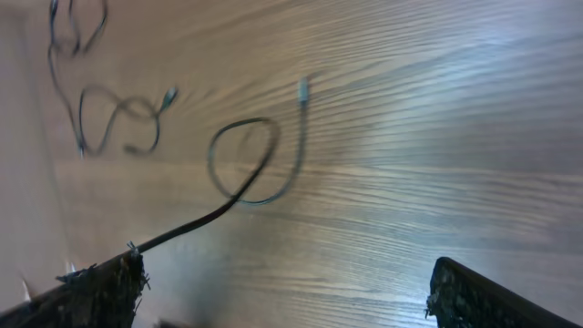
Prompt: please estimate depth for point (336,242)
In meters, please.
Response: 0.398

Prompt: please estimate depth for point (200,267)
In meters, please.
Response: 0.558

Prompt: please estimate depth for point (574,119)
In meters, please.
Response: 0.254

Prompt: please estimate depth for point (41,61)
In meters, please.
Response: 0.755

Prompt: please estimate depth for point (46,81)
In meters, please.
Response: 0.758

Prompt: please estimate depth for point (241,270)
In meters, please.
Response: 0.502

